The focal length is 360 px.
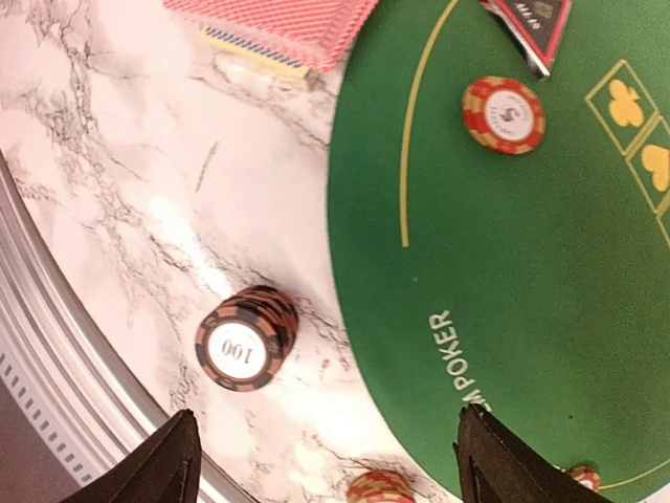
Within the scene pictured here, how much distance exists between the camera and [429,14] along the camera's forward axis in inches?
6.54

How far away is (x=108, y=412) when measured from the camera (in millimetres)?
198

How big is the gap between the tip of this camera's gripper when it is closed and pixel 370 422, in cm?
10.4

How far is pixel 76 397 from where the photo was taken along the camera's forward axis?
19.9 centimetres

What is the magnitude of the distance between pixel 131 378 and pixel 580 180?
0.293 meters

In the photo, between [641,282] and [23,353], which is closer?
[641,282]

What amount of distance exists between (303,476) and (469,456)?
0.144m

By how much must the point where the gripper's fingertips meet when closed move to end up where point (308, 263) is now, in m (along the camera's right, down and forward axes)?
(-0.010, -0.045, 0.087)

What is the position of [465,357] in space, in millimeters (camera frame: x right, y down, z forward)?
(74, 58, 177)

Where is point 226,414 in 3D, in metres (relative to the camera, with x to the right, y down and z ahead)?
(-0.058, 0.096, 0.190)

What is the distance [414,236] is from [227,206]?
9.6cm

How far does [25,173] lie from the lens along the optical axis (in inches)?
7.48

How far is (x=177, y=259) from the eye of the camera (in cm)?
18.5

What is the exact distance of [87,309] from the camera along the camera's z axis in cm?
19.1

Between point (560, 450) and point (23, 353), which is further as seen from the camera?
point (23, 353)

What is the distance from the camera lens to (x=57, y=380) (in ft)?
0.655

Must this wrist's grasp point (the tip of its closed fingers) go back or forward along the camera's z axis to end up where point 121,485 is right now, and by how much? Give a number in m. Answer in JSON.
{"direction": "back", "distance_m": 0.039}

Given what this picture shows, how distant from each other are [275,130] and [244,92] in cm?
2.9

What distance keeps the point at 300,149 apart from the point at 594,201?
168 millimetres

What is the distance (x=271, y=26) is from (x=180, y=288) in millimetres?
141

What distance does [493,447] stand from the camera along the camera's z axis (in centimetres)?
7.0

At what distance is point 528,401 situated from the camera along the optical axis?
17.6 centimetres

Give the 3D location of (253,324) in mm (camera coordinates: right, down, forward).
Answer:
(-30, 31, 146)

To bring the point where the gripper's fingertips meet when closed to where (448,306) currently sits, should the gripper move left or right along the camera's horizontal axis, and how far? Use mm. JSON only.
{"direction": "right", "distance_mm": 61}

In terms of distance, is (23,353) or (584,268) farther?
(23,353)
